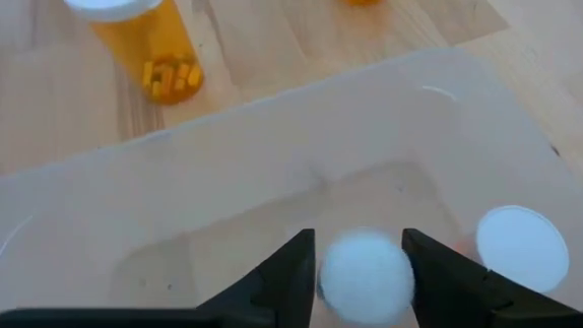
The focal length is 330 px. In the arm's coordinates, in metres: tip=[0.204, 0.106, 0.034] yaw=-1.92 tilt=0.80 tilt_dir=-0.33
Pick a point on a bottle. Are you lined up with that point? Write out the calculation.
Bottle: pixel (366, 276)
Going straight down, the gripper lands at: (358, 241)
Error right in the image ≈ 0.001 m
Error up in the image ≈ -0.014 m
Image right, in the arm's axes = (cos(yaw), sin(yaw)) = (cos(-1.92), sin(-1.92)) = (-0.342, -0.940)
Image up, in the arm's axes = (-sin(yaw), cos(yaw)) = (0.940, -0.342)
Move = error right · image right + error up · image up = 0.001 · (-0.342, -0.940) + (-0.014) · (0.940, -0.342) = (-0.014, 0.004) m
Target = tip + move = (0.204, 0.106) + (-0.014, 0.004) = (0.190, 0.110) m
Length of the move = √((-0.014)² + 0.004²) = 0.015 m
Lined up (within 0.02 m)? 0.015 < 0.02, so yes
